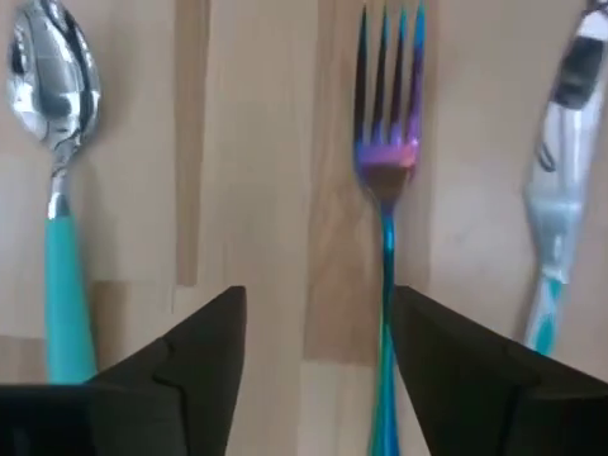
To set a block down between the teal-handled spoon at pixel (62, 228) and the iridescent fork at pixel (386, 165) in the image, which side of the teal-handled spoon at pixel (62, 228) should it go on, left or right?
Right.

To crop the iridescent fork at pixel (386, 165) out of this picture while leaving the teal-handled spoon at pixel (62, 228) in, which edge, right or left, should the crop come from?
Right.

